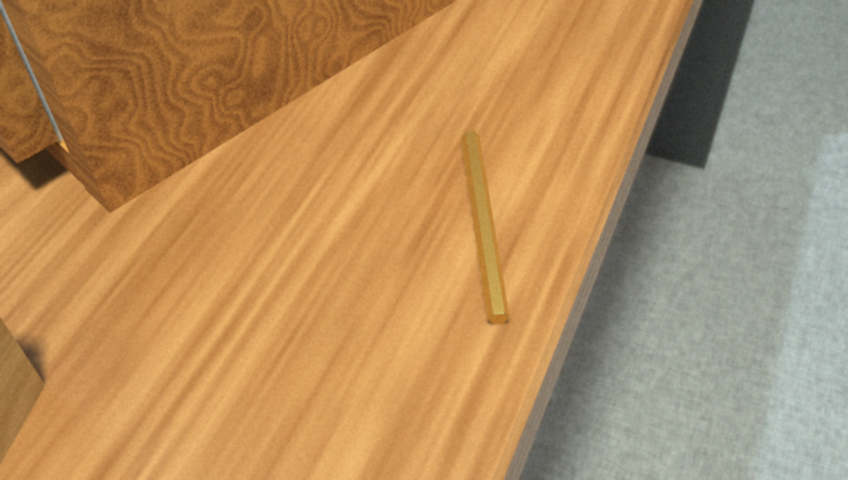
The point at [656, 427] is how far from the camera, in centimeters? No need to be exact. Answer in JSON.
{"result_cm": 97}
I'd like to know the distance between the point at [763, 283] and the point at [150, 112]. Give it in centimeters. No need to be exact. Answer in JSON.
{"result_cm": 99}
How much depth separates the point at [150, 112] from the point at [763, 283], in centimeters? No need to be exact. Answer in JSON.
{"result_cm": 86}
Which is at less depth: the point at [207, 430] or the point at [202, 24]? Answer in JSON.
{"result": "point at [207, 430]"}
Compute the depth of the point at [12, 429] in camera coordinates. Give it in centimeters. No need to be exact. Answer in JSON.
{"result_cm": 19}
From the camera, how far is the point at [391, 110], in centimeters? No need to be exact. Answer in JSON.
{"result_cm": 26}
